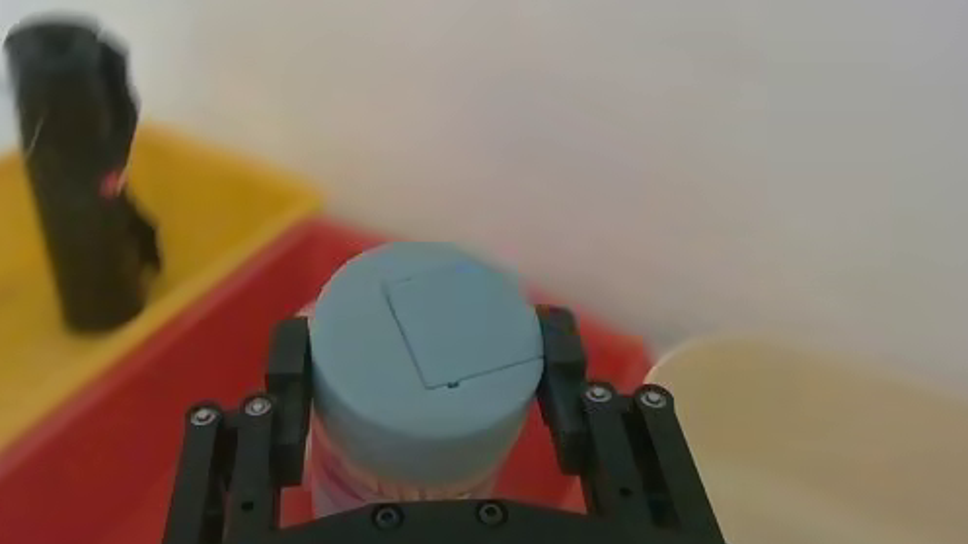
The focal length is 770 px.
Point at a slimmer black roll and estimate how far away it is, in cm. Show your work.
Position in the image: (67, 67)
Edges: (31, 180), (125, 164)
Apparent size = sqrt((125 - 31)^2 + (180 - 164)^2) = 95 px
Physical size ≈ 4.3 cm
Distance = focal length * physical size / apparent size = 770 * 4.3 / 95 = 34.9 cm
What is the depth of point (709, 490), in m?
0.330
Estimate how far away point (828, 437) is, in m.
0.312
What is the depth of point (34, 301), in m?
0.419
